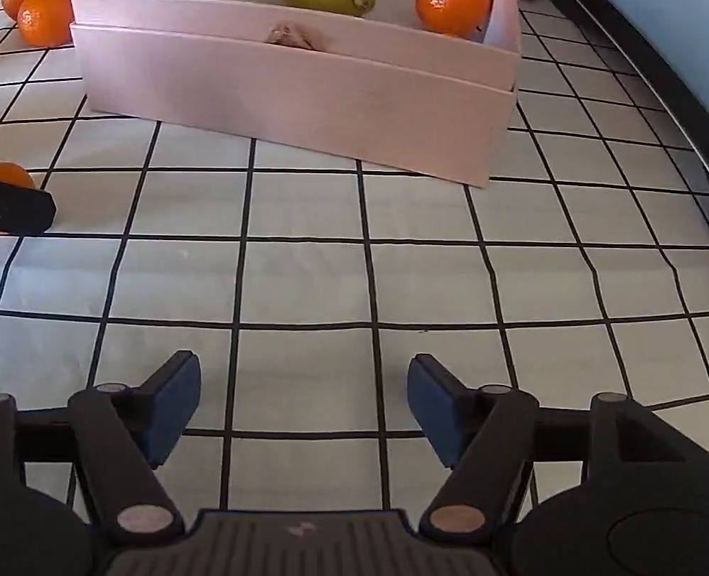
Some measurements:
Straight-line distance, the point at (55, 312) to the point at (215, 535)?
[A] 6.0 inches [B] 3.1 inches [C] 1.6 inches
[A] 6.0 inches
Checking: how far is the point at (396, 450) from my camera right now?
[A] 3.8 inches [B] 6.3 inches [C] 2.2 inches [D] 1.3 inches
[B] 6.3 inches
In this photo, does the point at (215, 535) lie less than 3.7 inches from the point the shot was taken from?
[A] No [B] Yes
[B] Yes
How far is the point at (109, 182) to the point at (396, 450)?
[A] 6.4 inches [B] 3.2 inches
[A] 6.4 inches
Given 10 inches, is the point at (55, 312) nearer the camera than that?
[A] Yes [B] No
[A] Yes
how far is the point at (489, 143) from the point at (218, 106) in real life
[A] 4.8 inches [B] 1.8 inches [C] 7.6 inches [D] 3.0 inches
[A] 4.8 inches
